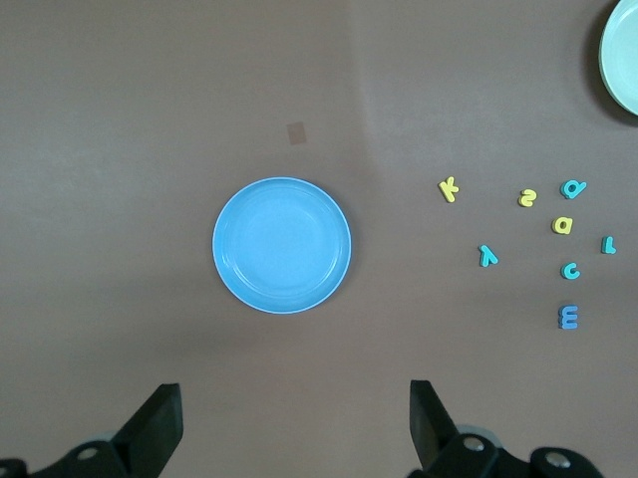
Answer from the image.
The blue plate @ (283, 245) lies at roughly 0.570 meters from the camera.
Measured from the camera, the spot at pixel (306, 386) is 0.602 meters away.
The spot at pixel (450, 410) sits 0.610 meters from the camera.
